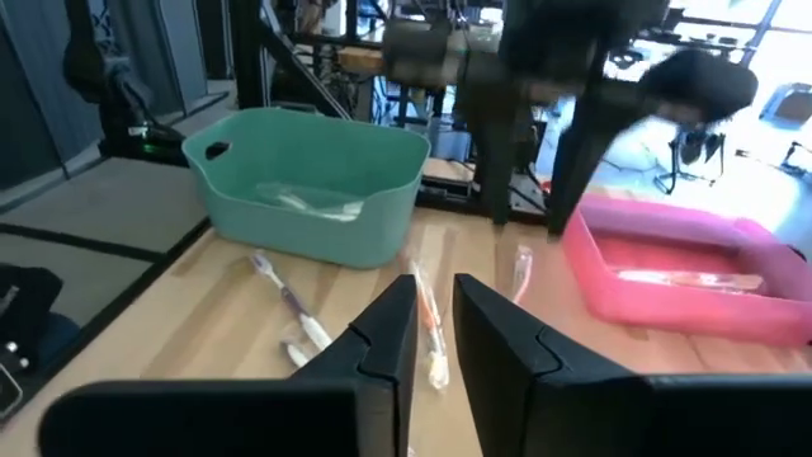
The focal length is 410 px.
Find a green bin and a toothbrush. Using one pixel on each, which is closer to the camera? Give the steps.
Green bin: at (308, 177), depth ≈ 62.1 cm
Toothbrush: at (314, 330), depth ≈ 40.4 cm
Comparison: 40.4 < 62.1
Closer: toothbrush
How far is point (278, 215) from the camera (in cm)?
46.4
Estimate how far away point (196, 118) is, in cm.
322.4
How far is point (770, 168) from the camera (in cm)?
330.7
